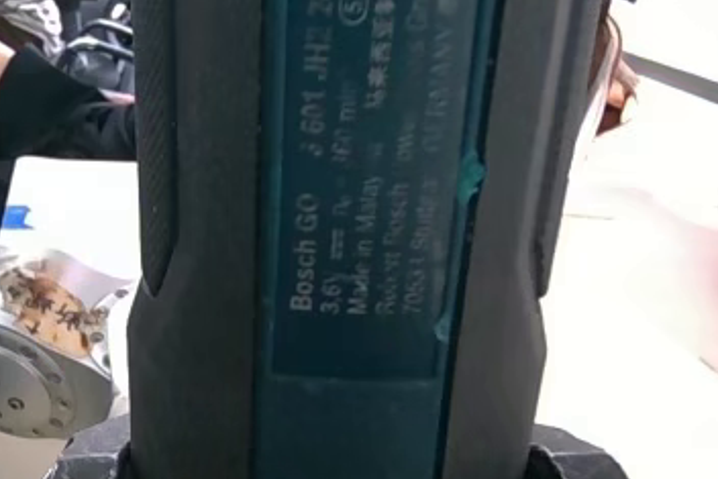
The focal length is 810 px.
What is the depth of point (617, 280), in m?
0.543
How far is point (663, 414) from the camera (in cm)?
39.1
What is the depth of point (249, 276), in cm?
6.1
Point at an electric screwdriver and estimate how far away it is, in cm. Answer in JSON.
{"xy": [364, 29], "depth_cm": 5.6}
